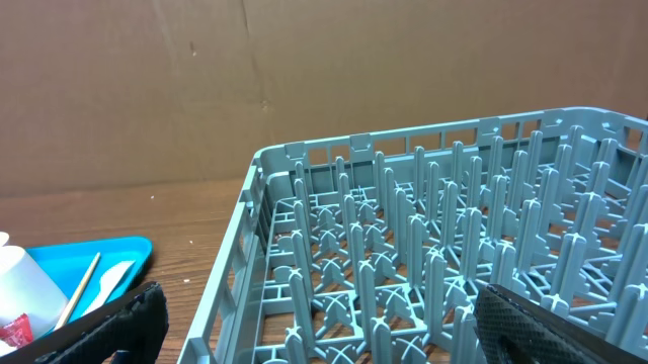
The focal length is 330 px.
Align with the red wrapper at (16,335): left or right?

left

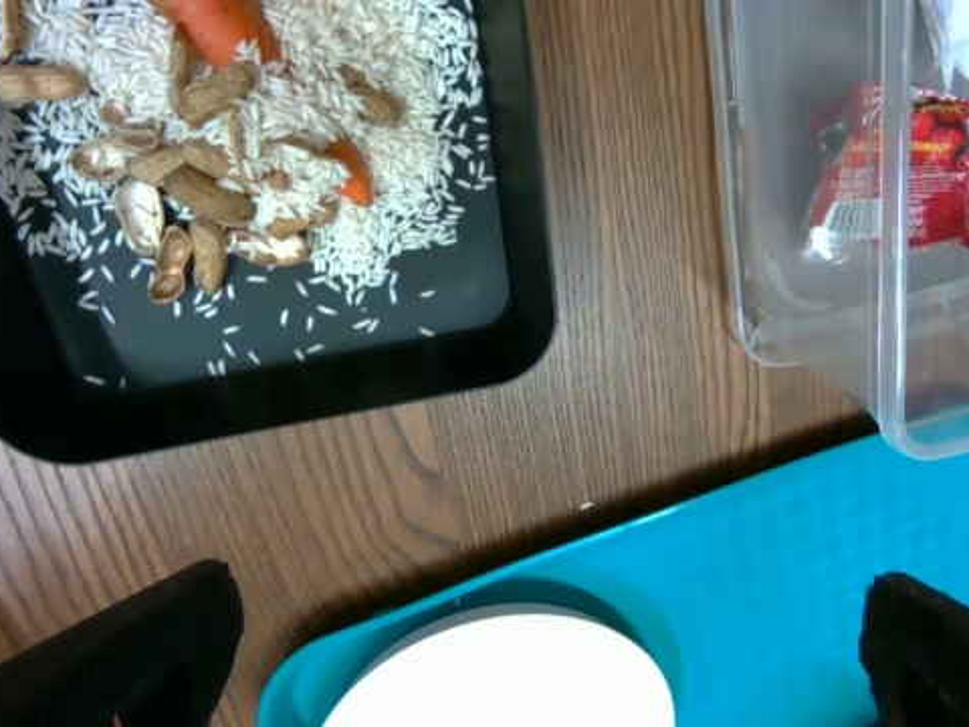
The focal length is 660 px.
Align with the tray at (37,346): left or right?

left

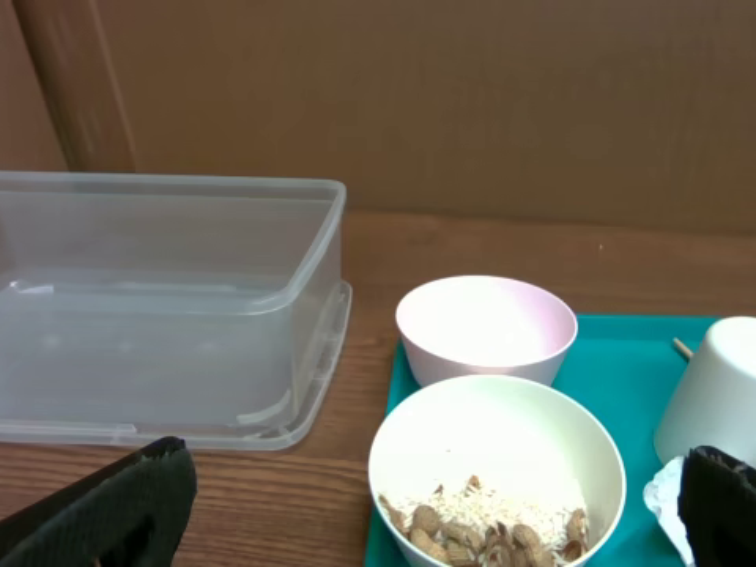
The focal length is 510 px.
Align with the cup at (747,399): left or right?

right

